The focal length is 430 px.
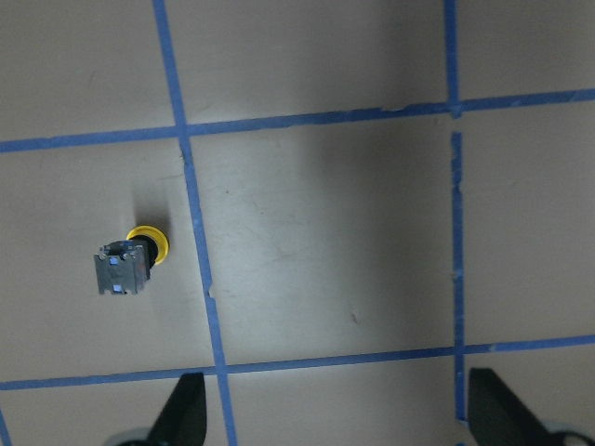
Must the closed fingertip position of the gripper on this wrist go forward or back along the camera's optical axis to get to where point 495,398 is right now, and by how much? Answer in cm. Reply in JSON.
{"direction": "back", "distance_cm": 3.6}

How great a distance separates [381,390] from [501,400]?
0.35 m

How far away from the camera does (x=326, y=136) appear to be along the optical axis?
1.265 feet

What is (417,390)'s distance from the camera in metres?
0.45

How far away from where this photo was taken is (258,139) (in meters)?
0.39

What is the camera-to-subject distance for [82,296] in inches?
16.62

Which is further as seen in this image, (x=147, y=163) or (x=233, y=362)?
(x=233, y=362)

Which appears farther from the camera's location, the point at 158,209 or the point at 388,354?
the point at 388,354

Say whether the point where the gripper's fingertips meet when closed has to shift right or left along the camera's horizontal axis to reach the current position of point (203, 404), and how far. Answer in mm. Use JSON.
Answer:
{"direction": "left", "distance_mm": 45}

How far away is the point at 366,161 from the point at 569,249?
215 millimetres

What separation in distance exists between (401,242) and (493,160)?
111 millimetres

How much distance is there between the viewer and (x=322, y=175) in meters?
0.39

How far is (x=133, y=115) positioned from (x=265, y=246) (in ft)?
0.55

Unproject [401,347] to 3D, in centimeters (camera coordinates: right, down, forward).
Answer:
(10.2, 12.4, 43.7)

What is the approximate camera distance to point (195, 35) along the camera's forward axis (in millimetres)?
365

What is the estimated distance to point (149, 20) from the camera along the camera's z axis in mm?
361

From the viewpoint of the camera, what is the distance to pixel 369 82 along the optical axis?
0.38m

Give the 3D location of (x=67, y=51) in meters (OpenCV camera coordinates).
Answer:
(-0.198, -0.148, 0.367)

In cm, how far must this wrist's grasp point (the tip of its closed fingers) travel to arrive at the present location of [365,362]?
29.9

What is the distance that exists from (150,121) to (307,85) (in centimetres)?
14.2

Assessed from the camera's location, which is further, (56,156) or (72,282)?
(72,282)

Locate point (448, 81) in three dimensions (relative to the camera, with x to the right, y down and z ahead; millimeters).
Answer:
(129, -125, 375)

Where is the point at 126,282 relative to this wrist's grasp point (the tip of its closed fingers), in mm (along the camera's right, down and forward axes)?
(-148, -13, 176)

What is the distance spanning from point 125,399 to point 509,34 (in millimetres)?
506

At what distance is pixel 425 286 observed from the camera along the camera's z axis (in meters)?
0.42
